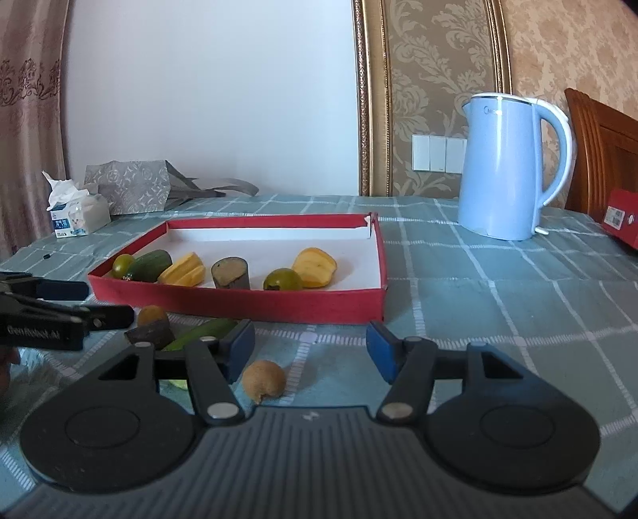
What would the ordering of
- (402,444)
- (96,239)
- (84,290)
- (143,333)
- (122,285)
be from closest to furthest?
(402,444)
(143,333)
(84,290)
(122,285)
(96,239)

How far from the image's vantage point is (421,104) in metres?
0.625

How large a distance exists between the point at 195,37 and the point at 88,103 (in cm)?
56.5

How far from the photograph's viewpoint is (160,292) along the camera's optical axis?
25.2 centimetres

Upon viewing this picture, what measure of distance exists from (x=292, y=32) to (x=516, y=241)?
76.9 cm

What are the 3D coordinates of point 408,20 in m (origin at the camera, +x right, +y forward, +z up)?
(0.244, 0.542, 0.576)

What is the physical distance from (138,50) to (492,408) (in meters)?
1.222

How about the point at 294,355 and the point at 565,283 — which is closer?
the point at 294,355

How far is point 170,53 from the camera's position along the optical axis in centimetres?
74.5

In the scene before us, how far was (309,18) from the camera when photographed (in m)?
0.650

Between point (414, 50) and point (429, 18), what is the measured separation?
0.369 feet

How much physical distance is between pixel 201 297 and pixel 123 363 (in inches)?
7.08

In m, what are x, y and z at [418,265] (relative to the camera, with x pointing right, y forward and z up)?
(0.129, 0.336, -0.015)

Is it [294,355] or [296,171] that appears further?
[296,171]

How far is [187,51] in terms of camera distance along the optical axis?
73.7cm

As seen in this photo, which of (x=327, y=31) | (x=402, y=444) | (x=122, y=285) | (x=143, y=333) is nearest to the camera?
(x=402, y=444)

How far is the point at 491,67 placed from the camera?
54.3 centimetres

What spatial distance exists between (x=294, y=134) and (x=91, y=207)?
0.567 m

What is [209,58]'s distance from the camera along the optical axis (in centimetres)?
73.9

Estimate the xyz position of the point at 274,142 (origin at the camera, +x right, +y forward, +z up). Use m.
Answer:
(-0.103, 0.812, 0.316)

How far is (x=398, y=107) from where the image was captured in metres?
0.640

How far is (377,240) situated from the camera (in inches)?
12.69

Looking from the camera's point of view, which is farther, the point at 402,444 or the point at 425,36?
the point at 425,36
